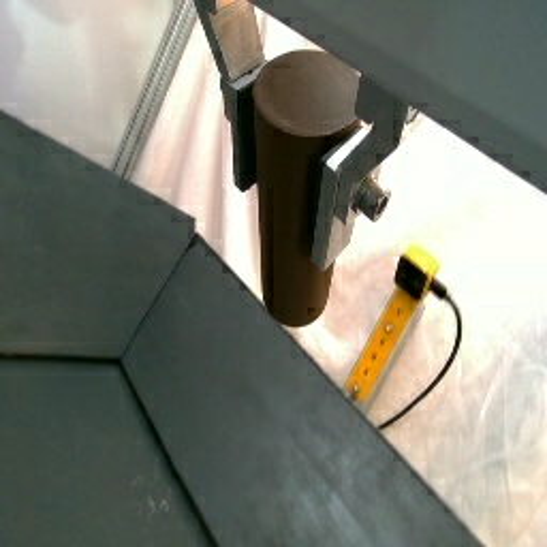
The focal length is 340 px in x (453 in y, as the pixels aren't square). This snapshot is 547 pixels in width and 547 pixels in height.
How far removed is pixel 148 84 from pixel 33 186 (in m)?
0.621

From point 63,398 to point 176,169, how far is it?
560 millimetres

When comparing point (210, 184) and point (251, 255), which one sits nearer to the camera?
point (251, 255)

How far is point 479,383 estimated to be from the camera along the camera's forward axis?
1.363ft

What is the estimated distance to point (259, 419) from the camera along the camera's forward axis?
413 millimetres

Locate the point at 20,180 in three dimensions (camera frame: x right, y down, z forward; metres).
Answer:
(-0.287, -0.083, 0.386)

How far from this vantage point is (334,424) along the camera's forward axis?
1.348 feet

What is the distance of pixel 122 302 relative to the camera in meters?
0.480

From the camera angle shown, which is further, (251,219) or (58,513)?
(251,219)

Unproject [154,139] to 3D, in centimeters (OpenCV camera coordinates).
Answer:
(-30.7, -27.9, 91.2)

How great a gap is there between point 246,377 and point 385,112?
385mm

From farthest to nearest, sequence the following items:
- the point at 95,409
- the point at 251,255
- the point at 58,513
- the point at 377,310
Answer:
1. the point at 251,255
2. the point at 377,310
3. the point at 95,409
4. the point at 58,513

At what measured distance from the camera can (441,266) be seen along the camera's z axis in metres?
0.481

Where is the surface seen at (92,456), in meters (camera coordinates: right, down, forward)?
(-0.178, 0.138, 0.339)

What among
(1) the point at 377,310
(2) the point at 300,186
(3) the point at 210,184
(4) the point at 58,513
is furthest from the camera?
(3) the point at 210,184

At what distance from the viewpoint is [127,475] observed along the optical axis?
34.6 centimetres

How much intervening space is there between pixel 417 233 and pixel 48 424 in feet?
1.671

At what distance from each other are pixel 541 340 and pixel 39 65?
1.029 meters

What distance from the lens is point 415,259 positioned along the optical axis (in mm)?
431

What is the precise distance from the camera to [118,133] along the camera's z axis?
92.8 centimetres

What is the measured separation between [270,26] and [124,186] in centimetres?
42.2

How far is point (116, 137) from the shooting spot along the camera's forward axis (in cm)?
92.8

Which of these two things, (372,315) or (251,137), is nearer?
(251,137)
